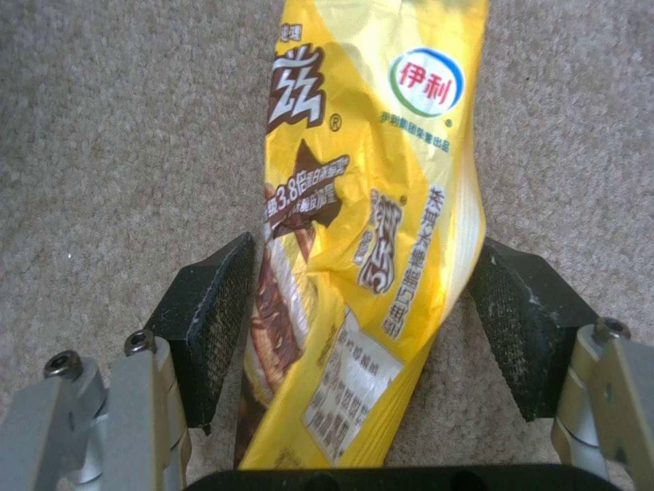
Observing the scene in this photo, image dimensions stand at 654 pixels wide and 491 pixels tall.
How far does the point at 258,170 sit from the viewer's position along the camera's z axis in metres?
0.135

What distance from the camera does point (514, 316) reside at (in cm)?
9.9

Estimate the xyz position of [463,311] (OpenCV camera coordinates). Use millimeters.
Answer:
(55, 20, 135)

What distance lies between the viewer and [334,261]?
98mm

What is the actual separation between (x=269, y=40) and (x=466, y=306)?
116 mm

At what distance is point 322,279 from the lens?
9.9 centimetres

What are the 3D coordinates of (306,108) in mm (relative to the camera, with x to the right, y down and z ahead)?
(-7, -32, 102)

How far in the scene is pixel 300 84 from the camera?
10.3 cm

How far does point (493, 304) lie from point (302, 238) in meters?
0.066

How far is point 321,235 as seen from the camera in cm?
10.1

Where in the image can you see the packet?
[381,170]

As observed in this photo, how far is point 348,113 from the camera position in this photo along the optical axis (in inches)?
3.79

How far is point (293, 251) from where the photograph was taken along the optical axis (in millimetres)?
104

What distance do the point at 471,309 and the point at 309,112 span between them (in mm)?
89
